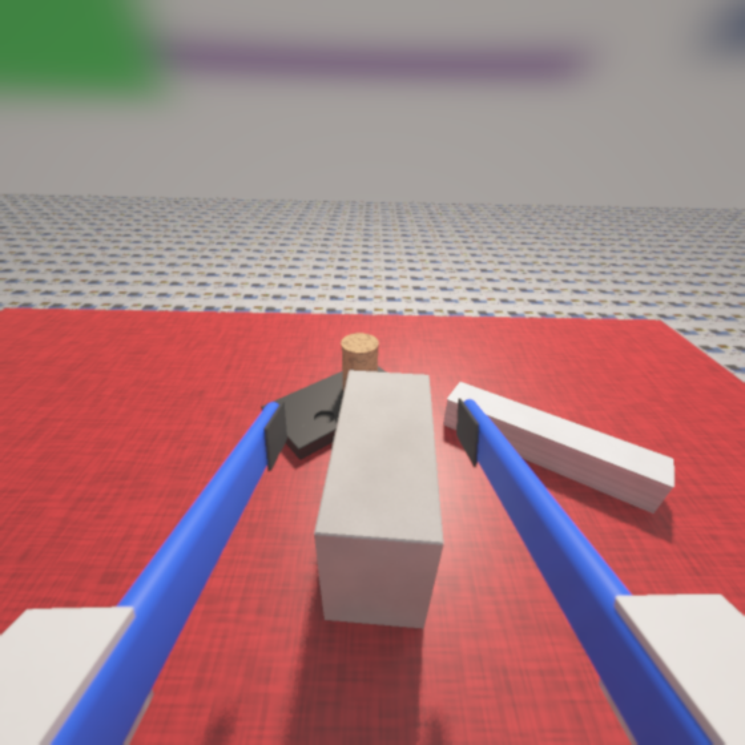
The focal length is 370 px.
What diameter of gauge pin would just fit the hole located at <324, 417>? About 0.015 metres.
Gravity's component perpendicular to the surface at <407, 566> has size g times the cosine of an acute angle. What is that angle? About 90 deg.
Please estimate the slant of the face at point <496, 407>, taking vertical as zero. About 90 deg.
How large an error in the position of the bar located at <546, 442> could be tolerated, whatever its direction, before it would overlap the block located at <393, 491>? About 0.040 metres.
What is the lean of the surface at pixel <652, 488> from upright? About 0 deg.
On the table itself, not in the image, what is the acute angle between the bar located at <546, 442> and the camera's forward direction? About 58 deg.
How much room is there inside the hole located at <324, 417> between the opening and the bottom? About 0.004 metres.
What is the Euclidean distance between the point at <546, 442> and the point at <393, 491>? About 0.135 metres.
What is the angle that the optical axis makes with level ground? About 35 deg.
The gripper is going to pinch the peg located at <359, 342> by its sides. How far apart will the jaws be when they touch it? About 0.027 metres.
